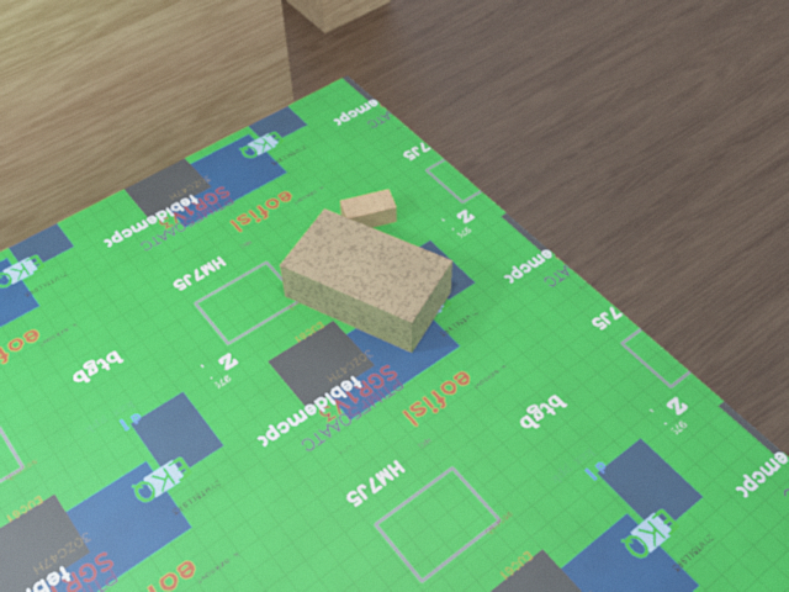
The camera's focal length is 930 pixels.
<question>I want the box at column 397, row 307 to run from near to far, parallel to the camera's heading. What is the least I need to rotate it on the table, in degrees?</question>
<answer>61</answer>
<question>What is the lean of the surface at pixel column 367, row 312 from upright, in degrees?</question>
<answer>0</answer>
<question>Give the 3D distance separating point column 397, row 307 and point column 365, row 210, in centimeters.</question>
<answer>17.6</answer>
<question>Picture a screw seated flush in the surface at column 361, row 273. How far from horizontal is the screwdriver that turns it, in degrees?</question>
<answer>90</answer>
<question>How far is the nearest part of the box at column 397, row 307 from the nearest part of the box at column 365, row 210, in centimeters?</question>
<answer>2.2</answer>
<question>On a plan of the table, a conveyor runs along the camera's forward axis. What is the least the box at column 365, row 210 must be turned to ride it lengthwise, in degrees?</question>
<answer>73</answer>
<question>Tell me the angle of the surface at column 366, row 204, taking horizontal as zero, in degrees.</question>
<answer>0</answer>
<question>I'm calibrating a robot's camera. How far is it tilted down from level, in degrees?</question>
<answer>53</answer>
